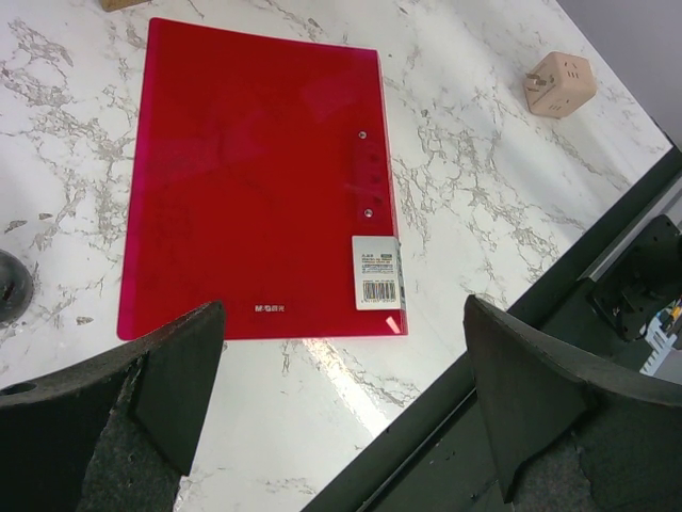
(1) How far are the tips of the gripper jaws from the red folder? (in centimetres)
Solution: 27.4 cm
